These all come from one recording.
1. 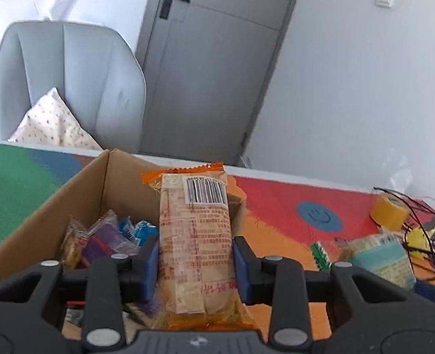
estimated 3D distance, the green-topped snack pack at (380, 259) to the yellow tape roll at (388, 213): 47.3 cm
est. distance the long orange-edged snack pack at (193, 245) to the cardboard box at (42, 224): 15.1 cm
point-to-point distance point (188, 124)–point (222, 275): 198.7 cm
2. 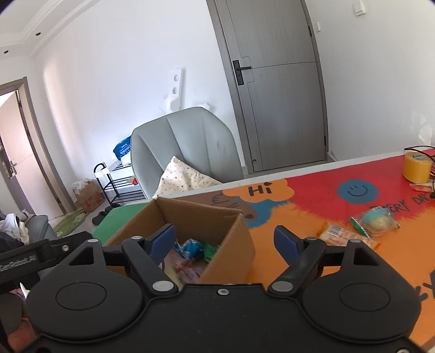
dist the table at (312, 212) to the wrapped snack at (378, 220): 12.7 cm
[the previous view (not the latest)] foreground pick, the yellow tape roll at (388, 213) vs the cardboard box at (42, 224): The cardboard box
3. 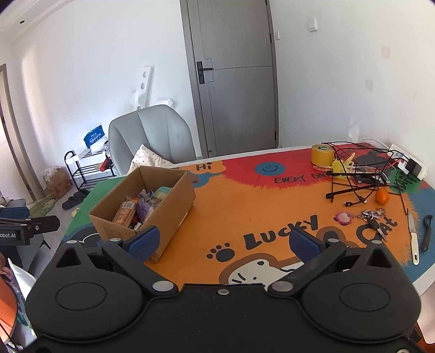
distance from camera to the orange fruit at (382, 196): 40.4 cm
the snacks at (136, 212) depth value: 43.4 cm
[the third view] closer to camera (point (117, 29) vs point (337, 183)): Point (337, 183)
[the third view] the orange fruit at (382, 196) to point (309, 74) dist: 115.4 cm
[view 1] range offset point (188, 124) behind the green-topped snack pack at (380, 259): 189.7 cm
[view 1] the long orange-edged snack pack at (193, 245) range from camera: 13.7 cm
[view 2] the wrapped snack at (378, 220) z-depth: 24.9 cm
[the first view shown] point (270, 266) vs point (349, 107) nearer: Point (270, 266)
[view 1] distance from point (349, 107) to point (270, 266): 135.8 cm
